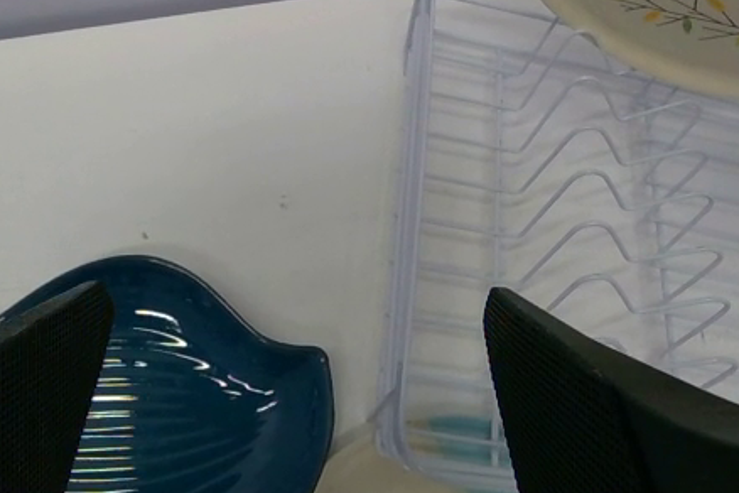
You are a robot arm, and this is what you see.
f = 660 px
Operator: To look directly at the rack at (680,223), should a person sharing the camera's viewpoint turn right or left?
Robot: right
Operator: If you were aiming the camera, would you swing it left or right to put the rack at (680,223) dead centre?
Robot: right
